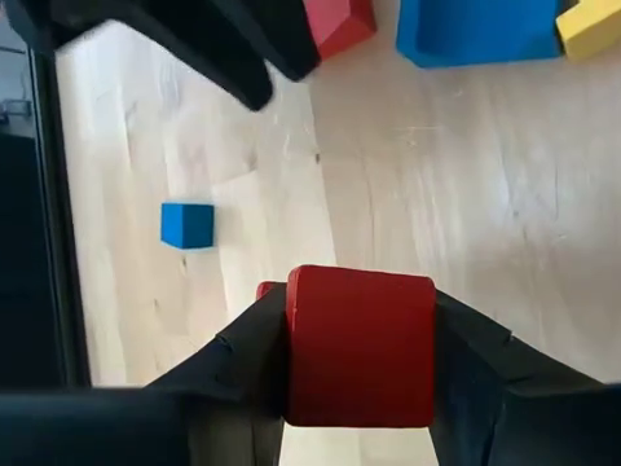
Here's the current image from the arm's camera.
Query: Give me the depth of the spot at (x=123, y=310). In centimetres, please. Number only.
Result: 36.0
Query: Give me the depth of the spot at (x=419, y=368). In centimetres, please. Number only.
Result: 8.4
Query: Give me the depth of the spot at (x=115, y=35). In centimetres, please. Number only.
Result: 35.6
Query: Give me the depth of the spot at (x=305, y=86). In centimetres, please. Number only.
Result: 24.2
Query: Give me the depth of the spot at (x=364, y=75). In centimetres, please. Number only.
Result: 22.0
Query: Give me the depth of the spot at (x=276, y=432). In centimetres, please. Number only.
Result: 8.2
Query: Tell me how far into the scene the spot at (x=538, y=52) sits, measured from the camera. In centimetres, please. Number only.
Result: 16.6
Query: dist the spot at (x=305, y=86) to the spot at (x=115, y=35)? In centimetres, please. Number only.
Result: 21.7
